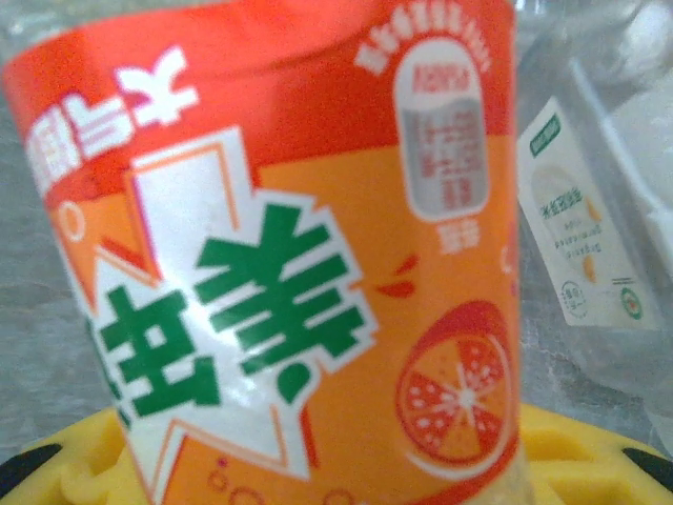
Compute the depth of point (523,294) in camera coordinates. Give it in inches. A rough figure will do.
about 8 in
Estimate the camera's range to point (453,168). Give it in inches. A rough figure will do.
about 2 in
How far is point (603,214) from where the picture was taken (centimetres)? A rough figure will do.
about 14 cm
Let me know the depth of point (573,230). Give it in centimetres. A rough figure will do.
about 16 cm
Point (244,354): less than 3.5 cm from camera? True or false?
false
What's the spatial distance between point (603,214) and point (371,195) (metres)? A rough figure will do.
about 0.12 m
